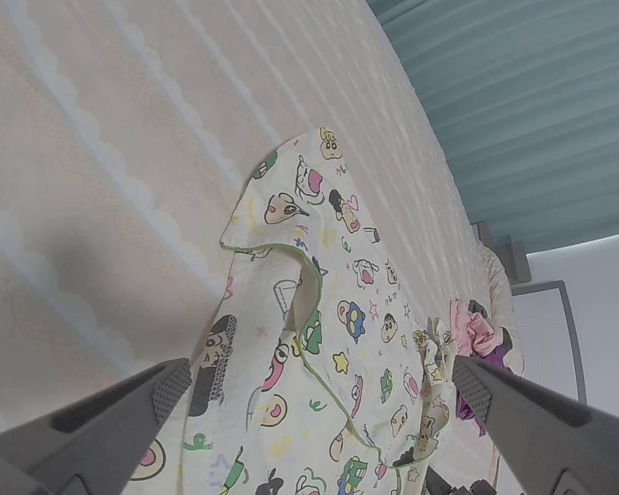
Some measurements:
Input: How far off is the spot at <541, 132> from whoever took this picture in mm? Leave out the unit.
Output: 1102
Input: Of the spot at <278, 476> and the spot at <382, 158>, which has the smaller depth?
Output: spot at <278, 476>
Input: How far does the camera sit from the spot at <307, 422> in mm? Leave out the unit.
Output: 227
